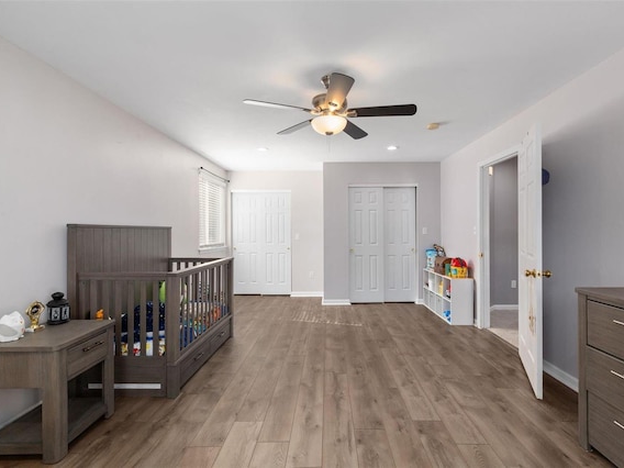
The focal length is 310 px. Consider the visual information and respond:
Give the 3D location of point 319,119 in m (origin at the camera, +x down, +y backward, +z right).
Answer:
(-0.86, -2.36, 0.06)

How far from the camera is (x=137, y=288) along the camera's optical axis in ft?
10.4

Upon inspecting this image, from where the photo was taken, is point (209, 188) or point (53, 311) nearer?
point (53, 311)

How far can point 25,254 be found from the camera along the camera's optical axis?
2101mm

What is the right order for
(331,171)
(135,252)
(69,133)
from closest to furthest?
(69,133) → (135,252) → (331,171)

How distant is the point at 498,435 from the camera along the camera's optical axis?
1.79 metres

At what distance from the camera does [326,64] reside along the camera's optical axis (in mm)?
2154

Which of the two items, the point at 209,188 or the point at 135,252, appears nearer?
the point at 135,252

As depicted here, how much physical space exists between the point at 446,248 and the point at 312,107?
10.8 ft

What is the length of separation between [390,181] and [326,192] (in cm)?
109

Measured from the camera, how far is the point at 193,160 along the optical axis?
464 centimetres

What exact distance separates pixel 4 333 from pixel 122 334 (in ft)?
2.76

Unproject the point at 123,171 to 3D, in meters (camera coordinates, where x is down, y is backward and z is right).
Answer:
(-0.60, -3.10, -1.80)

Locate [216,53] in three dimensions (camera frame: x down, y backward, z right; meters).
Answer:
(-1.17, -2.06, -0.61)

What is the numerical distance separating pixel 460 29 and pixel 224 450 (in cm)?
271

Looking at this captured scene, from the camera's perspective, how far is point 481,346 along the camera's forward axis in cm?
323

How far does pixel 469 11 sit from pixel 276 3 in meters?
1.01

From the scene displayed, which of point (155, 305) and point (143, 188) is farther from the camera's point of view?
point (143, 188)

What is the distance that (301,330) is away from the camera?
155 inches

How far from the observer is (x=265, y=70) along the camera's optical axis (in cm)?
227

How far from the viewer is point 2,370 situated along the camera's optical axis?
170 centimetres

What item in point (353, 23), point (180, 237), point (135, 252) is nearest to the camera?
point (353, 23)

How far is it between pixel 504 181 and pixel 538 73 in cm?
302
